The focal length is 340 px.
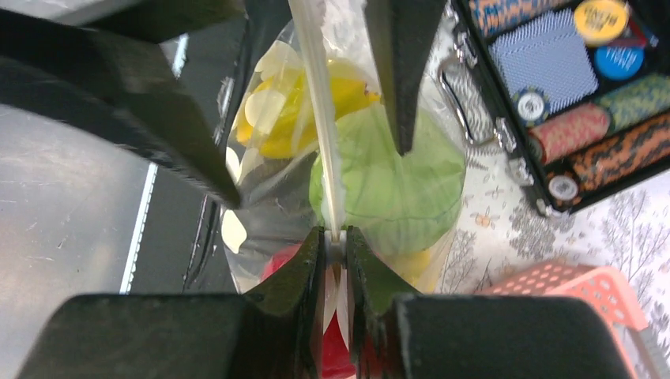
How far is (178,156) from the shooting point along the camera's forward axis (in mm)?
124

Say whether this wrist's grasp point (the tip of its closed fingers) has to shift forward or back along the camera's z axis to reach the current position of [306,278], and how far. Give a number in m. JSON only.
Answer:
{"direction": "back", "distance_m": 0.061}

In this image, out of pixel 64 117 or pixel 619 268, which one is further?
pixel 619 268

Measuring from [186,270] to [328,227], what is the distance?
0.291 metres

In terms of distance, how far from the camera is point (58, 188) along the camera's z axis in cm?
37.2

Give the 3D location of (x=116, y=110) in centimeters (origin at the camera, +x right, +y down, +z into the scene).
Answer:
(-6.5, -2.4, 9.9)

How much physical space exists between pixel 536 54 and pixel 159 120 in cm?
37.4

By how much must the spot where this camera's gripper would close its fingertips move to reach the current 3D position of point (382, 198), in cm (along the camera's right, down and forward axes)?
(2.3, -1.6, 2.4)

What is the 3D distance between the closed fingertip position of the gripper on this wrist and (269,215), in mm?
57

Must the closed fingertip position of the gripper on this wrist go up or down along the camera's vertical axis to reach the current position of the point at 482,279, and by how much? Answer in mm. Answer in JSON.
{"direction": "down", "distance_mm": 77}

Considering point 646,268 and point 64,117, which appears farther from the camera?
point 646,268

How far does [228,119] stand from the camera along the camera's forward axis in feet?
1.219

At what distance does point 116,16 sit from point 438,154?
15.7 cm

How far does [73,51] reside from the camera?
0.089 metres

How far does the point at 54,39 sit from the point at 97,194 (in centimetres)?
34.9

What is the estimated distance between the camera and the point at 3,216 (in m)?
0.371

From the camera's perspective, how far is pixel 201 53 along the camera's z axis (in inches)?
14.66

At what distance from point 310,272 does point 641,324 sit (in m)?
0.351

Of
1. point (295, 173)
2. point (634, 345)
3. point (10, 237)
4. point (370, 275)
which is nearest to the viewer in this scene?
point (370, 275)

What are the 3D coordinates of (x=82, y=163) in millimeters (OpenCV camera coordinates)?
(-281, -32, 372)

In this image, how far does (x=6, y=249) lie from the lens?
370 millimetres

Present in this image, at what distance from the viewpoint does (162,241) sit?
37.2 cm

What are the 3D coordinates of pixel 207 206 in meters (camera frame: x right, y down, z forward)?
(-0.143, 0.014, 0.373)

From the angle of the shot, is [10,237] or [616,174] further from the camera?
[10,237]

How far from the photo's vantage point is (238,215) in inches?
7.72

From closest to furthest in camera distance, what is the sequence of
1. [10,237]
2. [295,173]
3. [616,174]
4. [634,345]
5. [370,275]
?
[370,275] < [295,173] < [634,345] < [616,174] < [10,237]

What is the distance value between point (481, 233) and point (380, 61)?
0.303 meters
